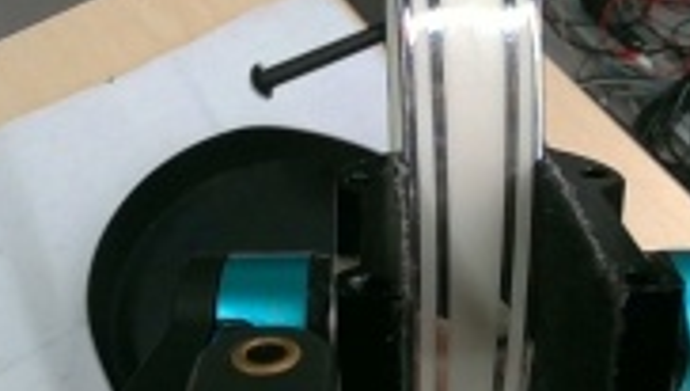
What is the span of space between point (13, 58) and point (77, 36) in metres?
0.040

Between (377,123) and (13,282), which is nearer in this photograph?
(13,282)

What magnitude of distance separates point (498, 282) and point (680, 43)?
1287 mm

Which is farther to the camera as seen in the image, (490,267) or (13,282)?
(13,282)

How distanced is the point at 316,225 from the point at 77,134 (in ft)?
0.475

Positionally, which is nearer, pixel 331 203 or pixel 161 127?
pixel 331 203

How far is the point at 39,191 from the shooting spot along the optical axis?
1.400 feet

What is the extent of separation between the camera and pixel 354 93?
0.444m

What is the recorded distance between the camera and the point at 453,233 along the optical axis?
100mm

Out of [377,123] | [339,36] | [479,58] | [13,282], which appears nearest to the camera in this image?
[479,58]

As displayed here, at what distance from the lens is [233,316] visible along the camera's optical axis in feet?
0.270

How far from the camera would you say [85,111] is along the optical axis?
453mm

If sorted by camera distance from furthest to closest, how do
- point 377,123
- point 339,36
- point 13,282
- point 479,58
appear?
point 339,36, point 377,123, point 13,282, point 479,58

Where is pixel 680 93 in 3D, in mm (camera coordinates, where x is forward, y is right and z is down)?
(1178, 491, -150)

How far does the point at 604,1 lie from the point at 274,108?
3.142 feet

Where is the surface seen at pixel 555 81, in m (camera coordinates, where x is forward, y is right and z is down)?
(0.458, 0.119, -0.064)

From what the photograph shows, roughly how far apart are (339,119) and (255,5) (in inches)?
4.72

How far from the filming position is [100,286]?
370 mm

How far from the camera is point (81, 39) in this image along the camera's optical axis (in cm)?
50.8

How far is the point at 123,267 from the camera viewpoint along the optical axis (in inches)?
15.30

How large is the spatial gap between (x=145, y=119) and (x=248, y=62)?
0.064 m

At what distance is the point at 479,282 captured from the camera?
10.2 cm

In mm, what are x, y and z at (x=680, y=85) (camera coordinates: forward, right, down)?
(1180, 491, -161)
